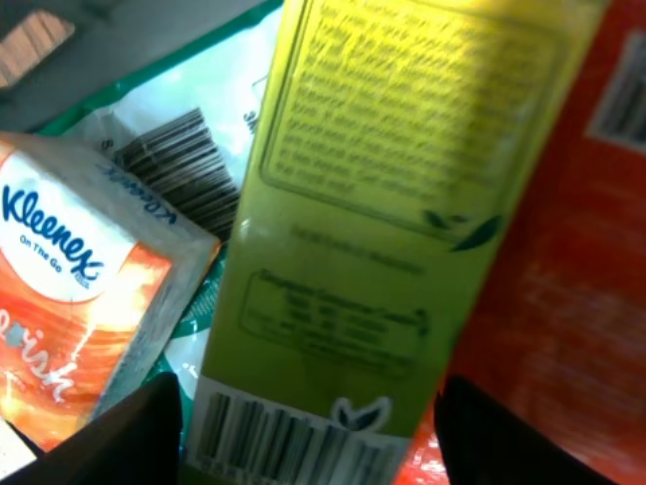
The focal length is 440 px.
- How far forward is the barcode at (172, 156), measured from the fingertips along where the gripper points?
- 4.3 cm.
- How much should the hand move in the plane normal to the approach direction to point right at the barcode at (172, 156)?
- Left by 3.4 cm; up by 4.2 cm.
